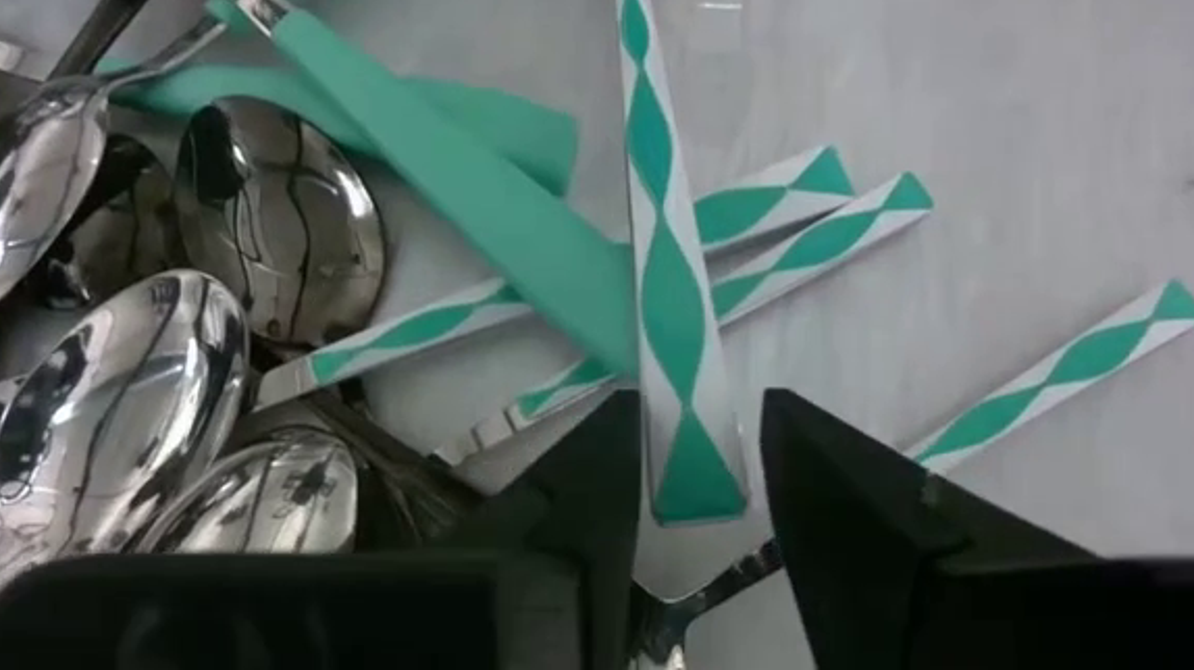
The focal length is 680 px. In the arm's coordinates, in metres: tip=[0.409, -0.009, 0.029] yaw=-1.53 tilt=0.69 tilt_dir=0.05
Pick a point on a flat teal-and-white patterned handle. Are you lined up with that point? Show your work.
Flat teal-and-white patterned handle: pixel (664, 277)
Going straight down, the gripper lands at: (698, 413)
Offset right in the image ≈ -0.006 m
Offset up in the image ≈ 0.021 m
Image right, in the arm's axes = (cos(yaw), sin(yaw)) = (cos(-1.53), sin(-1.53)) = (0.041, -0.999)
Image up, in the arm's axes = (-sin(yaw), cos(yaw)) = (0.999, 0.041)
Move = offset right · image right + offset up · image up = -0.006 · (0.041, -0.999) + 0.021 · (0.999, 0.041) = (0.021, 0.007) m
New position = tip + move = (0.409, -0.009) + (0.021, 0.007) = (0.430, -0.002) m
Distance to move = √(0.021² + 0.007²) = 0.022 m
Lined up (within 0.02 m)? 0.022 ≥ 0.02, so no
